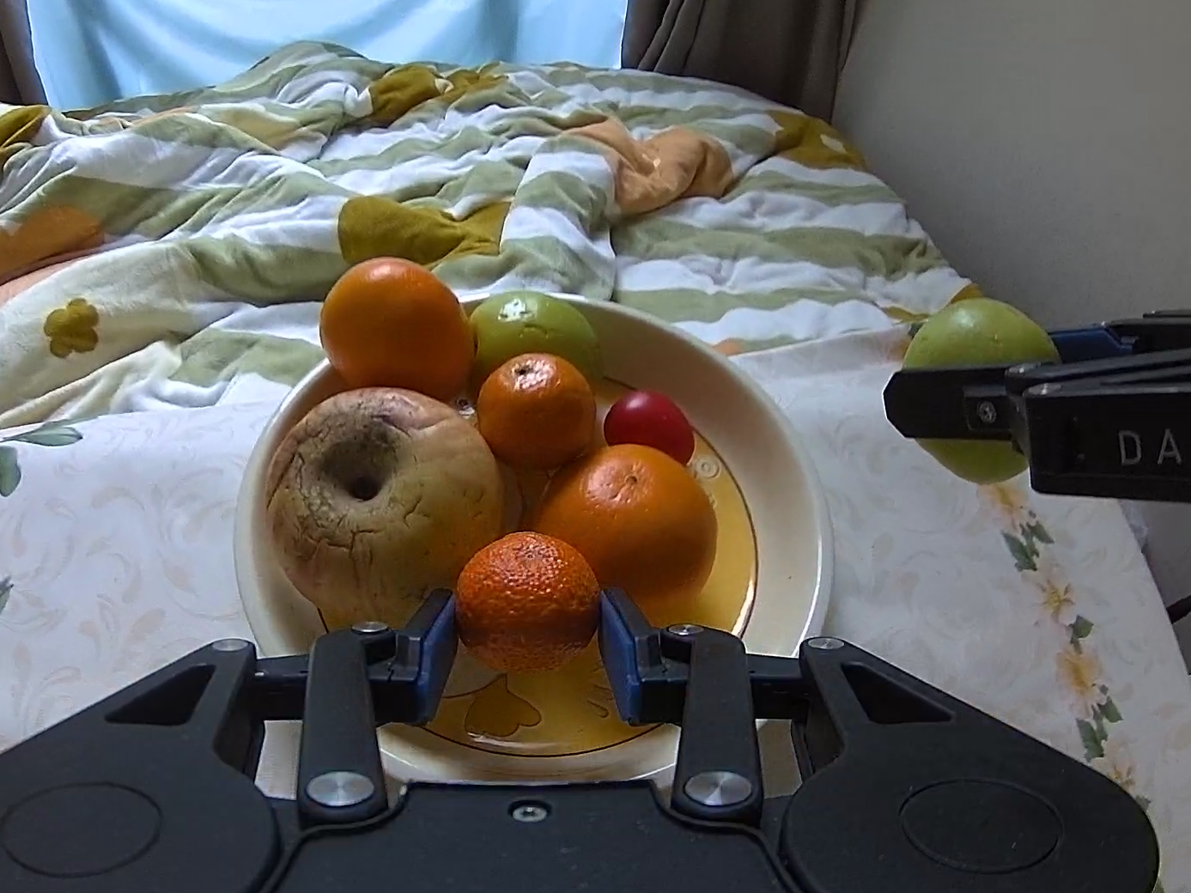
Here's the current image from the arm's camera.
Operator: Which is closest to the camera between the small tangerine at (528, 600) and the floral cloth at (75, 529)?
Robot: The small tangerine
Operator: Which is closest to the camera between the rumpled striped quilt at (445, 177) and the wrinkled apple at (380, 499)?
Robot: The wrinkled apple
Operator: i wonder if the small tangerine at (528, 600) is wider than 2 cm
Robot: Yes
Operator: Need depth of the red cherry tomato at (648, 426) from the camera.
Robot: Approximately 22.6 cm
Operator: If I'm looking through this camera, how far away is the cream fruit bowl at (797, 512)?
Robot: Approximately 20.8 cm
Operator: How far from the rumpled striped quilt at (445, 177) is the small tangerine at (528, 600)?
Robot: Approximately 70.4 cm
